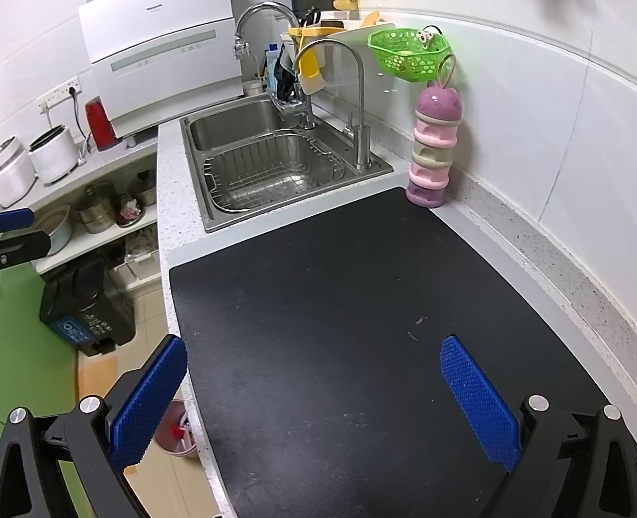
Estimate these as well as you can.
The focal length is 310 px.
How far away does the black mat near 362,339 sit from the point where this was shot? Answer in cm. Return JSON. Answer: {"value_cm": 35.8}
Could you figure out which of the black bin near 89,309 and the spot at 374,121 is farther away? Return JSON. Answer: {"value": "black bin near 89,309"}
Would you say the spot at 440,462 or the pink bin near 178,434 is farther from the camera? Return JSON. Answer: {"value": "pink bin near 178,434"}
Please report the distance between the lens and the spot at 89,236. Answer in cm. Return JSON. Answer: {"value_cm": 121.1}
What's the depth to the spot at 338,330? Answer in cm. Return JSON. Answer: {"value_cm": 36.9}
